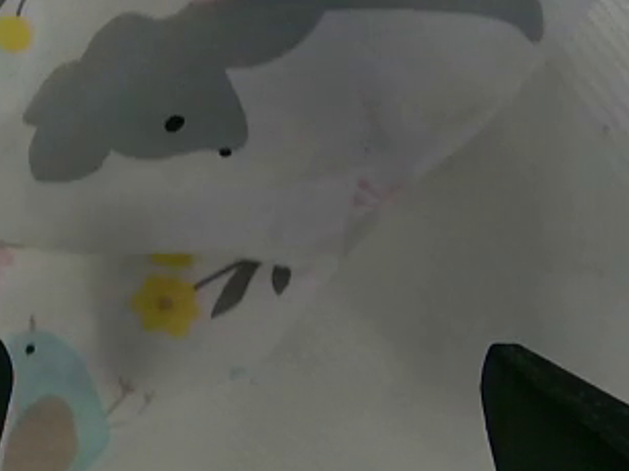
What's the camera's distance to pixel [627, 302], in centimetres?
18.6 cm.
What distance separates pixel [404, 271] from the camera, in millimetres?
191 mm, roughly.
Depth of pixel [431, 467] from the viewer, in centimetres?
I'd estimate 20.7 cm.
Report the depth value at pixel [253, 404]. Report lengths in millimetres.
About 208 mm.
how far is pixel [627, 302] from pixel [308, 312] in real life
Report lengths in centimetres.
7.4 cm
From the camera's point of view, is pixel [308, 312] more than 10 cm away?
yes
